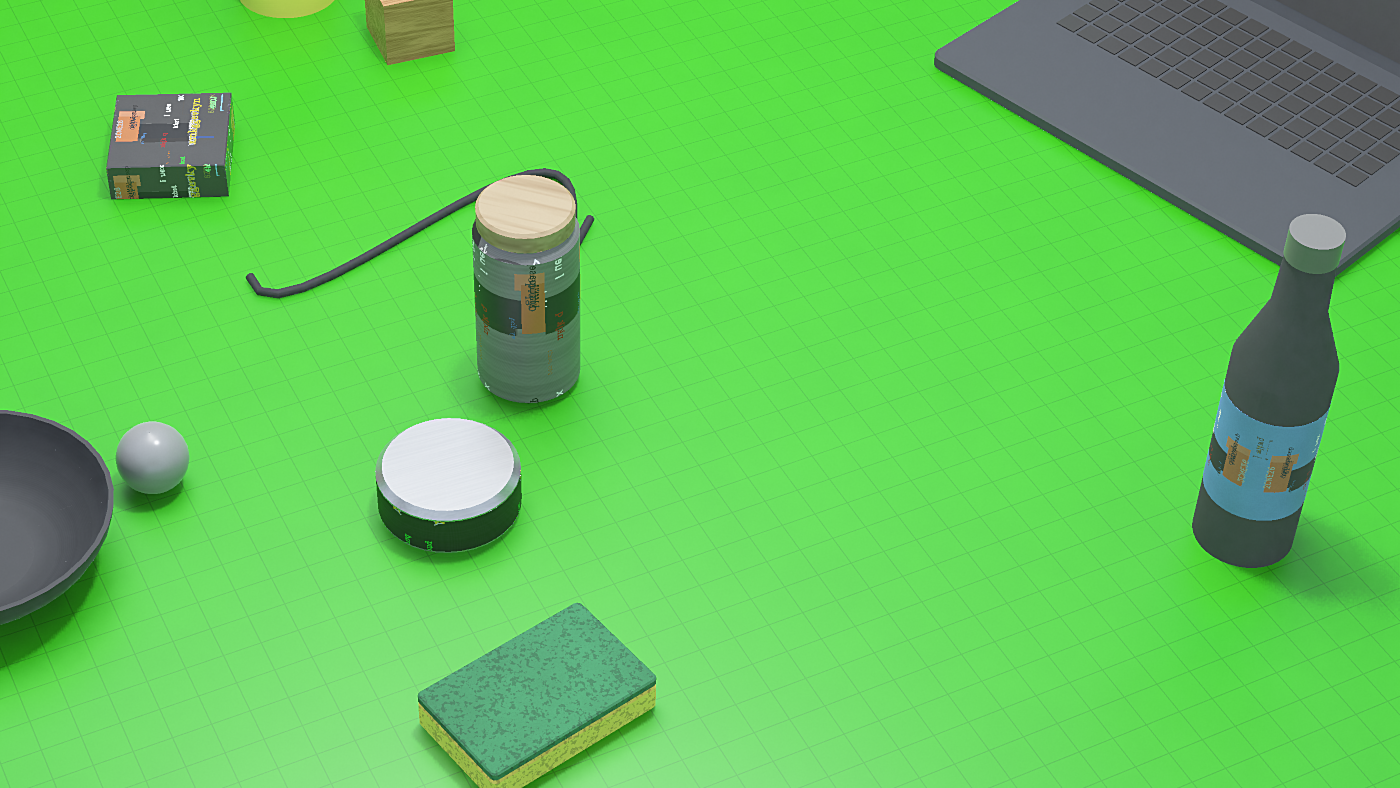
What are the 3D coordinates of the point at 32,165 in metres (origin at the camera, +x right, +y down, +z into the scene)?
(-0.455, -0.156, 1.750)

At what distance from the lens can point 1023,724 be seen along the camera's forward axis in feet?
4.648

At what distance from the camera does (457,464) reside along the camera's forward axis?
4.928 feet

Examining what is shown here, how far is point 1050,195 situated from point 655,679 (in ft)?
1.745

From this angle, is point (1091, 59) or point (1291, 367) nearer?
point (1291, 367)

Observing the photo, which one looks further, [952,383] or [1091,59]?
[1091,59]

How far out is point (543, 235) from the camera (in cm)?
150.0

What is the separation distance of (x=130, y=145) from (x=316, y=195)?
0.420 ft

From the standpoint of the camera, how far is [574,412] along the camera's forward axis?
1.588 m

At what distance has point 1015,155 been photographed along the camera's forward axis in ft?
5.873

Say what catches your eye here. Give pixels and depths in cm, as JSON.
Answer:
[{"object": "ball", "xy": [152, 457], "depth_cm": 149.7}, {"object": "can", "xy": [448, 485], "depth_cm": 148.9}]

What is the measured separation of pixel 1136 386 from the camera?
1620 mm

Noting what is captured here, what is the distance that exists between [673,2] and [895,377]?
1.415 feet

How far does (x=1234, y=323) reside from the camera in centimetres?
166.7

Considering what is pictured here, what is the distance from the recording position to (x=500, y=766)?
1353 mm

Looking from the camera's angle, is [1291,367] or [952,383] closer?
[1291,367]

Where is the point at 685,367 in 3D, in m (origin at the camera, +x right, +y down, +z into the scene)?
(-0.009, -0.017, 1.621)

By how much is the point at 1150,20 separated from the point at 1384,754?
678 millimetres
